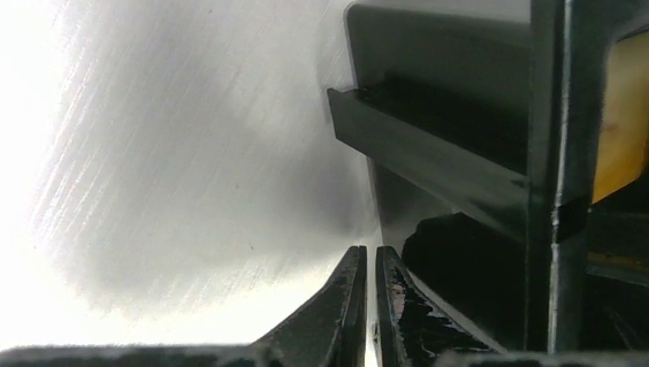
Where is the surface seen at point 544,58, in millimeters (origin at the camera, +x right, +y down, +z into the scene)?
(30, -17, 65)

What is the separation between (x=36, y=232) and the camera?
0.384 ft

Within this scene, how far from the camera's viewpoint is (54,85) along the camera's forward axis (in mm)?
109

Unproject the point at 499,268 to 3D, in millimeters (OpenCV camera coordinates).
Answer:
(35, 17, 95)

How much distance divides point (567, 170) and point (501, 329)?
43 mm

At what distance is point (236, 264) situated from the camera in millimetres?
142

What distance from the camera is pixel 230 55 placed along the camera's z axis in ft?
0.399

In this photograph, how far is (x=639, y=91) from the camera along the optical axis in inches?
5.69

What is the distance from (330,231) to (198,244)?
1.53 inches

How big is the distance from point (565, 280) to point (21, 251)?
0.114 m

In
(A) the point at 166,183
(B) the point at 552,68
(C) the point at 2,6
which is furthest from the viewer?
(A) the point at 166,183

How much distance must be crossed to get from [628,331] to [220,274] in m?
0.103

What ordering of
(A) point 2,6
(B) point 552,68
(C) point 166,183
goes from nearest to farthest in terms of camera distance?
(B) point 552,68 < (A) point 2,6 < (C) point 166,183

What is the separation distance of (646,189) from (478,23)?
0.129 metres

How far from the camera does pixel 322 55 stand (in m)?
0.131

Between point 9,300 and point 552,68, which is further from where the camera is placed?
point 9,300

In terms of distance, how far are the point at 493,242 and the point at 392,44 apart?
5.0 centimetres

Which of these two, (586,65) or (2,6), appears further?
(2,6)

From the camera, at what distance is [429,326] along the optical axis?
3.31 inches

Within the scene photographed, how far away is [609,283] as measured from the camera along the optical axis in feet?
0.345

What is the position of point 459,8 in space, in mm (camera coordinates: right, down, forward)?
(26, -34, 95)

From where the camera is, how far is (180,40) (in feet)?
0.380

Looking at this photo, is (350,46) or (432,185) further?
(350,46)
